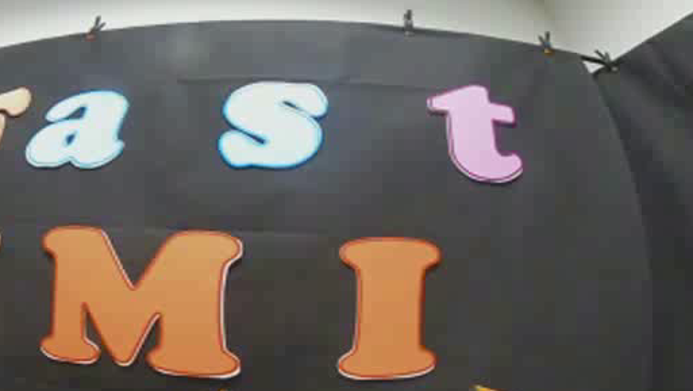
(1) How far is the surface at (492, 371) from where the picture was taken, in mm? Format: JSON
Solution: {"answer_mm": 727}
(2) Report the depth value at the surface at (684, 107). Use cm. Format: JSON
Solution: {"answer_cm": 88.6}
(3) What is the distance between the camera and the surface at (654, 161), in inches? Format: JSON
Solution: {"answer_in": 37.6}
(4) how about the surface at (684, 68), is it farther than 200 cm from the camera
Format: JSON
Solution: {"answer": false}
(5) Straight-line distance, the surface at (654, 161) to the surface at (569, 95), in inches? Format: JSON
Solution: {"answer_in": 12.2}
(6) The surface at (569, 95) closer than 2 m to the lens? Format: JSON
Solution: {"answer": true}
